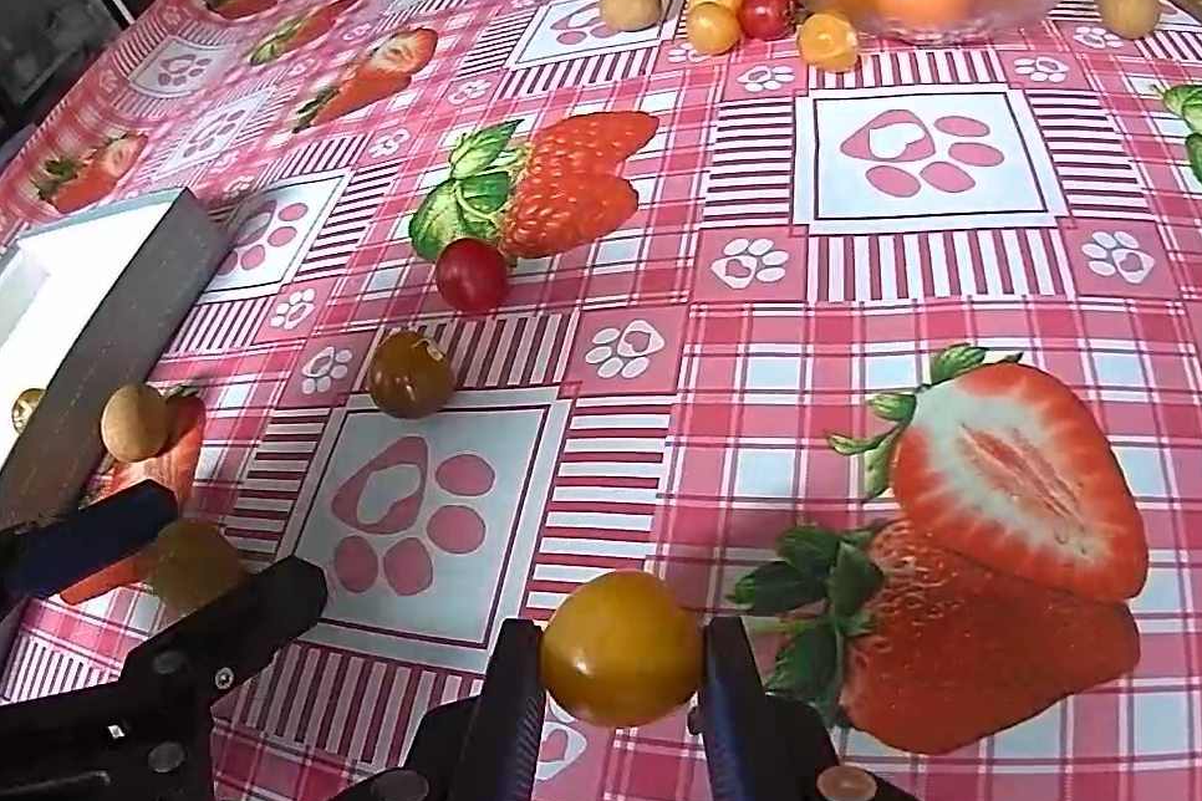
The span of the yellow-orange tomato near <619, 654> from edge to edge is 0.9 inches.
The camera is separated from the yellow-orange tomato near <619, 654> by 4.2 inches.
